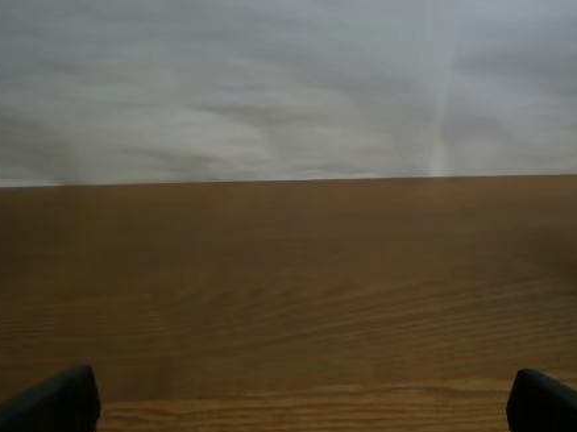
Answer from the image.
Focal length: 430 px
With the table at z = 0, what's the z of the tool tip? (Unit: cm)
17.4cm
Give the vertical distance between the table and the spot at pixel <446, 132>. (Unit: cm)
7.0cm
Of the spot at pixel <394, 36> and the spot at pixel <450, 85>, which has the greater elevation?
the spot at pixel <394, 36>
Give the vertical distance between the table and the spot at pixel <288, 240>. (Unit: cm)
0.0cm
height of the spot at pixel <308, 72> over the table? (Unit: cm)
15.5cm
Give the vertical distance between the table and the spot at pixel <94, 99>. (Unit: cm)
12.6cm
